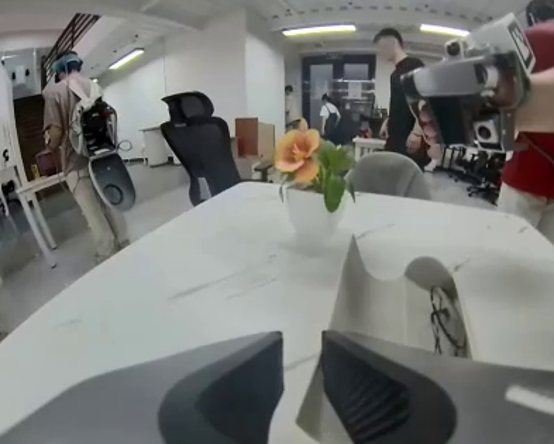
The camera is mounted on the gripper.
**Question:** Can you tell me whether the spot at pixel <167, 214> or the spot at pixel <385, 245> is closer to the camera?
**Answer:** That's the spot at pixel <385, 245>.

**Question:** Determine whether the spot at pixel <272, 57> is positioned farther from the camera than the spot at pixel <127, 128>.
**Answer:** Nope

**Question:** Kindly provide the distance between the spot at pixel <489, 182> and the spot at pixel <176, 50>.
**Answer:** Roughly 20 feet.

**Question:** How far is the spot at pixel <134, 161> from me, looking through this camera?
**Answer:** It's 17 feet away.

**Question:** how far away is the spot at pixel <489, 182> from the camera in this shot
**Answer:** Close to 8 feet.

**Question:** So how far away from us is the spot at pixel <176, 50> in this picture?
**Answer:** Somewhere near 11 feet.

